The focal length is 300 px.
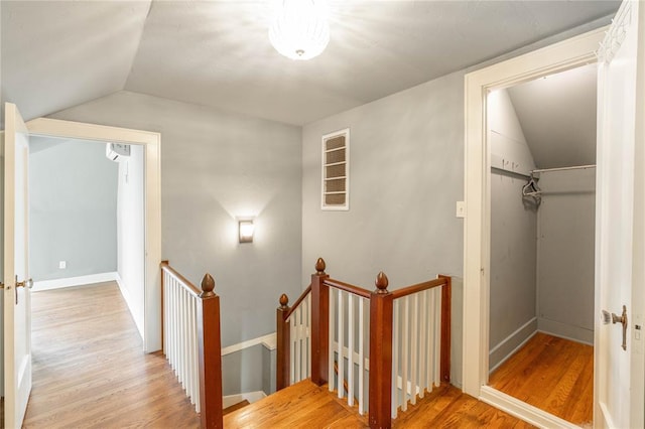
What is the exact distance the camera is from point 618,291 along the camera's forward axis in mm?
1244

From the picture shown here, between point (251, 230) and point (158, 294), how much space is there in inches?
44.4

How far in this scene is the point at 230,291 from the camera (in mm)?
3373

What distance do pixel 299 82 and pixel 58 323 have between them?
12.8ft

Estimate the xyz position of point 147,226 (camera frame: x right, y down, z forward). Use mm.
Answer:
(-1641, 109, 2799)

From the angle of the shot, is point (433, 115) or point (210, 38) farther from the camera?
point (433, 115)

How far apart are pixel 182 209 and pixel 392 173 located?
2.11 meters

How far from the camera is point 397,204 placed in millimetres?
2756

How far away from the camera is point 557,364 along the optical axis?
104 inches

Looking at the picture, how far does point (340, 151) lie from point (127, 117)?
2.09 meters

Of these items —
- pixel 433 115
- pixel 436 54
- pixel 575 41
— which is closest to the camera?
pixel 575 41

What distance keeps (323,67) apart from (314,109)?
977mm

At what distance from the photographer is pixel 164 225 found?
2904 millimetres

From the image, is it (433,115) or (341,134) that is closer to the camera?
(433,115)

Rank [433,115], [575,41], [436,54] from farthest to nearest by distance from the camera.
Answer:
[433,115] → [436,54] → [575,41]

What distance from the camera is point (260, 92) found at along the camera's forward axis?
272 cm

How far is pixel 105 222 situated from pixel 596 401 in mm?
6984

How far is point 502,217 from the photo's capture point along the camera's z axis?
272cm

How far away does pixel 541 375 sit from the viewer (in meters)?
2.46

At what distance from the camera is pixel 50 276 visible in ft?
16.7

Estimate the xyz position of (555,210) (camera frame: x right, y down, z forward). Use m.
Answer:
(2.53, -0.04, 3.23)

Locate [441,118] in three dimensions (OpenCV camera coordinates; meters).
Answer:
(0.96, -0.77, 2.39)

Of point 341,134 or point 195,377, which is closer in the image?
point 195,377
